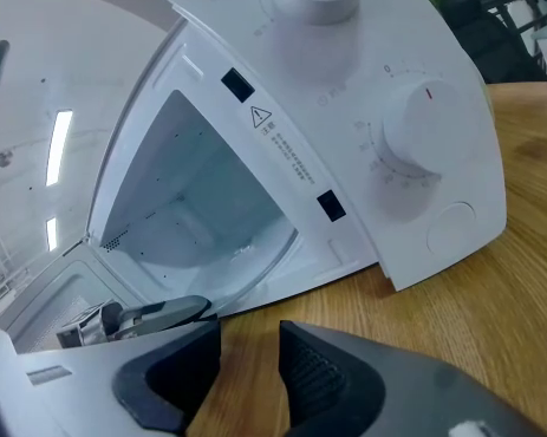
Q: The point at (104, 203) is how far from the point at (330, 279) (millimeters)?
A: 261 millimeters
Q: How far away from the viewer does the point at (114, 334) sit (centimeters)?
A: 12.4 centimeters
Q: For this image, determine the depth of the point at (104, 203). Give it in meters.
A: 0.159 meters
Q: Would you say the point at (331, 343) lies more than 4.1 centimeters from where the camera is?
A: yes
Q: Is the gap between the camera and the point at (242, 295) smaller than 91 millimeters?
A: no
